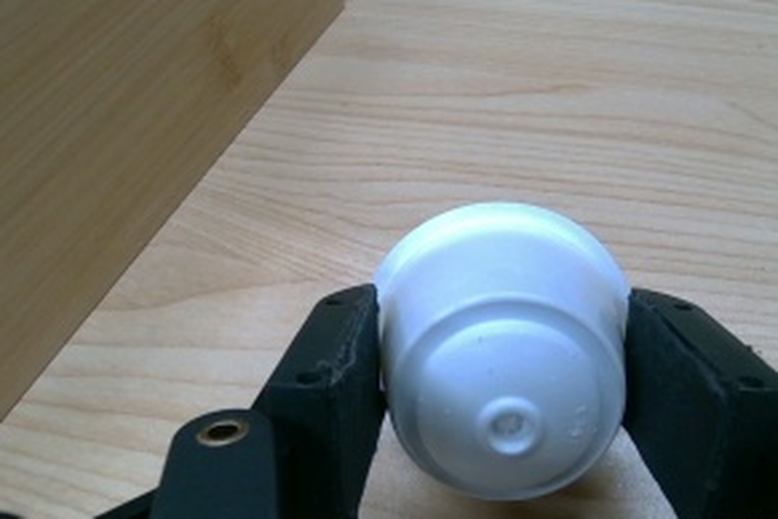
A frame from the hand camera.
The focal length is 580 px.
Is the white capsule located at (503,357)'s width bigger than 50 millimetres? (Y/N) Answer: N
